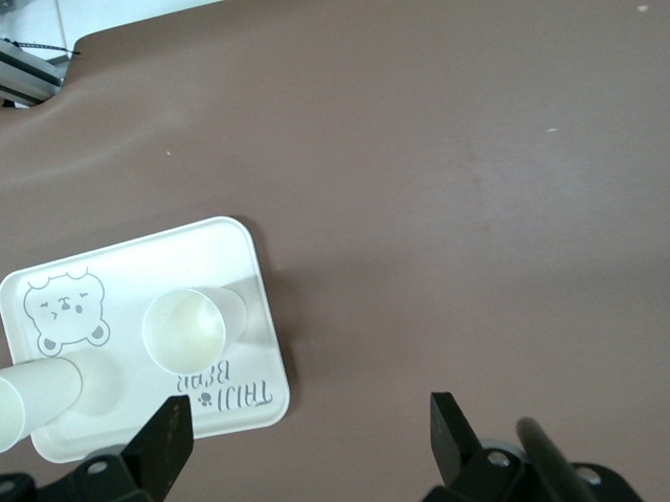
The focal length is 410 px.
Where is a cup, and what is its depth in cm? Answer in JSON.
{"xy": [192, 324], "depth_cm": 42.5}
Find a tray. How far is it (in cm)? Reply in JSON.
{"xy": [75, 307], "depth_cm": 45.3}
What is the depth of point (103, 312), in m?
0.448
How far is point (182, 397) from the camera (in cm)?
14.5
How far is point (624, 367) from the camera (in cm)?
37.2
